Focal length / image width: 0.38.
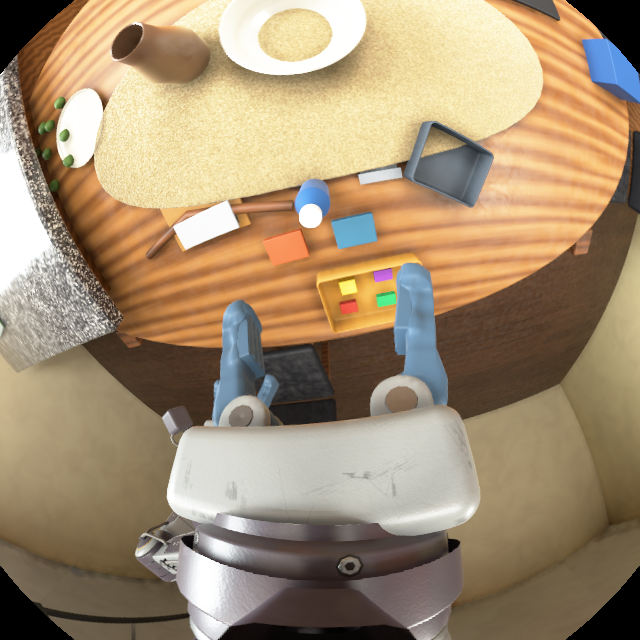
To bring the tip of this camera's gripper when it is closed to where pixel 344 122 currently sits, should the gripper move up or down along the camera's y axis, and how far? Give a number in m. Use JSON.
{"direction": "up", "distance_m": 0.314}

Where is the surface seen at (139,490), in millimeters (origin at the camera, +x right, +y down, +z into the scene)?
(-2495, 2357, 2101)

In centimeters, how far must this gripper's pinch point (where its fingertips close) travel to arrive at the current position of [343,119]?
36.8

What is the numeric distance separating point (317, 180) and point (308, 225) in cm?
14.5

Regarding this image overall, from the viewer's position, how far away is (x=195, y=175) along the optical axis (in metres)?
0.36

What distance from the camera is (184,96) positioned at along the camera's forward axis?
249mm

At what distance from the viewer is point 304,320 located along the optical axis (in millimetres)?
614

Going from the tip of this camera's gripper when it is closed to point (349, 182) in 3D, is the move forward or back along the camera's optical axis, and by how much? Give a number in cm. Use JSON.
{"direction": "forward", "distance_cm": 26.8}

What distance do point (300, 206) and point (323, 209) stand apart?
0.104ft

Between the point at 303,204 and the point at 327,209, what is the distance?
0.134 feet

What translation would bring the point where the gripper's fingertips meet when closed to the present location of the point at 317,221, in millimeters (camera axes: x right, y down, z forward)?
(-5, -108, 156)

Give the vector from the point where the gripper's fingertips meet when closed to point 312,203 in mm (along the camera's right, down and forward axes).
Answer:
(-11, -134, 158)

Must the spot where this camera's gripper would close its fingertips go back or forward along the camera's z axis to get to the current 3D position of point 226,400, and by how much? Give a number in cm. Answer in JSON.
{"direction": "back", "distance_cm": 4.2}

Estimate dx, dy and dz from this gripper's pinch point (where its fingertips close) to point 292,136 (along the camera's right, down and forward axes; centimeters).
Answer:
(-4.8, -29.6, 20.2)

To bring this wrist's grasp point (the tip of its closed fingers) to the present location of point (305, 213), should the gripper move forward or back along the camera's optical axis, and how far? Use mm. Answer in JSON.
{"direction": "forward", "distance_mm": 149}

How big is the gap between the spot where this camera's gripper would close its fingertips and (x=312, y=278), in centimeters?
41.7

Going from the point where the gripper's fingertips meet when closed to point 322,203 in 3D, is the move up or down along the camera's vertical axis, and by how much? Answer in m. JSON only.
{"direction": "up", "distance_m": 0.146}

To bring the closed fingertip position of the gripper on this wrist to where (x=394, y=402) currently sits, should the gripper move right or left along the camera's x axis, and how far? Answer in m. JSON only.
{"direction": "right", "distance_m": 0.019}

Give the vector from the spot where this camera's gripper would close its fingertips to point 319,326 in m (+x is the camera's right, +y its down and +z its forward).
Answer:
(-0.003, 0.028, 0.505)

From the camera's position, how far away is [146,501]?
211.5 cm
